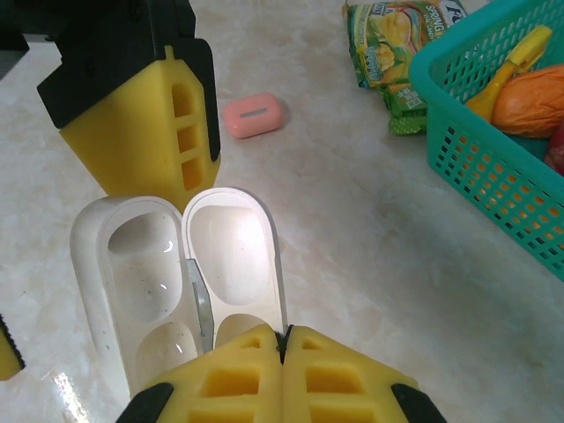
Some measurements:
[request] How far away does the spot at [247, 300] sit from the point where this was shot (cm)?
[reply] approx. 8.7 centimetres
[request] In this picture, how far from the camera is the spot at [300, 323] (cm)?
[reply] approx. 26.8 centimetres
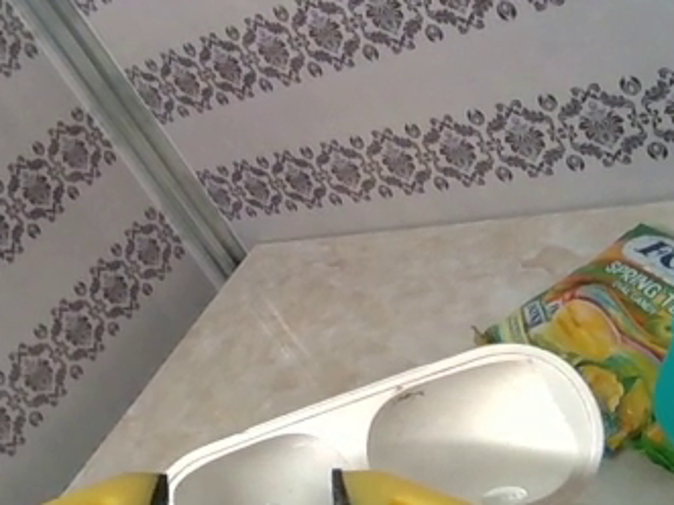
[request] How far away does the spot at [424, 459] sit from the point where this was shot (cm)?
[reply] approx. 11.1 centimetres
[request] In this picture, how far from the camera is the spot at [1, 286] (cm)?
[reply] approx. 72.2 centimetres
